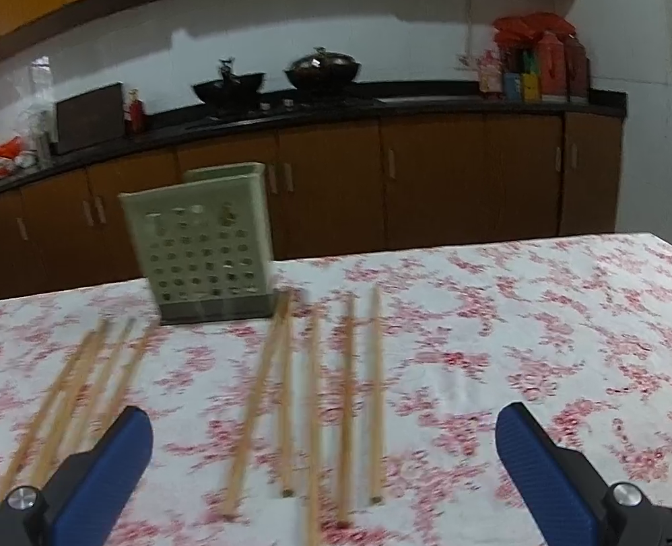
Q1. So how far is the table at 665,361 from the chopsticks at 314,417? Answer in a sentence.
A1. The distance from the table at 665,361 to the chopsticks at 314,417 is 30.8 cm.

Q2. So how far is the spot at pixel 500,22 from the holder at 207,252? Answer in a sentence.
A2. The distance from the spot at pixel 500,22 to the holder at 207,252 is 210.6 cm.

Q3. So how far is the spot at pixel 237,437 from the spot at pixel 104,69? Answer in a sentence.
A3. The distance from the spot at pixel 237,437 to the spot at pixel 104,69 is 215.0 cm.

Q4. So how far is the spot at pixel 156,378 from the spot at pixel 527,461? Answer in a sentence.
A4. The distance from the spot at pixel 156,378 to the spot at pixel 527,461 is 31.0 cm.

Q5. So how far is the spot at pixel 34,116 from the spot at pixel 625,246? Answer in a sentence.
A5. The distance from the spot at pixel 34,116 to the spot at pixel 625,246 is 245.4 cm.

Q6. What distance is the table at 665,361 from the camera at? Answer in a sentence.
A6. Measured from the camera, the table at 665,361 is 27.3 cm away.

